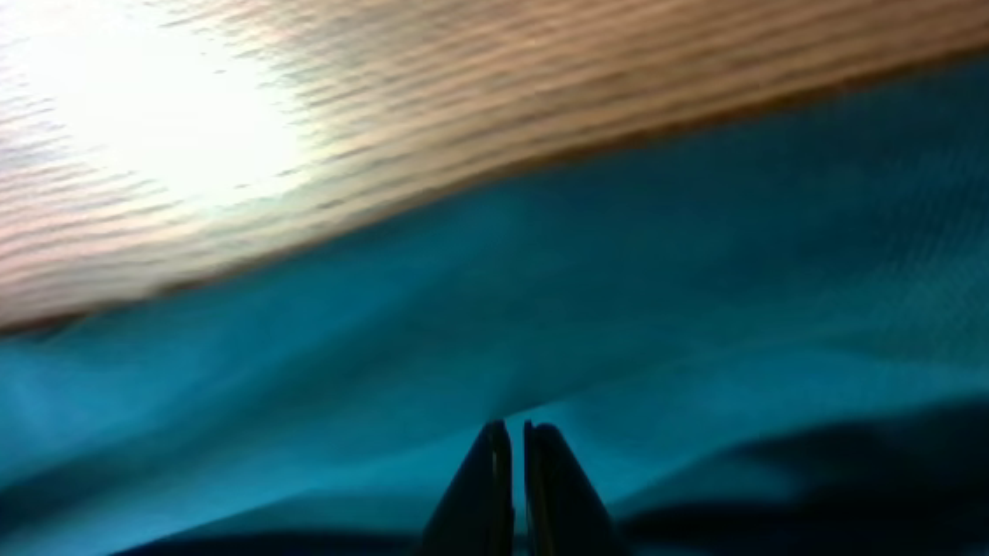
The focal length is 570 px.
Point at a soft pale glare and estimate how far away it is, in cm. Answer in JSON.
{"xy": [174, 107], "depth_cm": 11.7}
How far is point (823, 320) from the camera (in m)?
0.108
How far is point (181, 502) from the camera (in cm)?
14.8
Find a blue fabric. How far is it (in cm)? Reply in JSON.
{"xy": [707, 293], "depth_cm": 11.0}
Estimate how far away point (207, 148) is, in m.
0.119
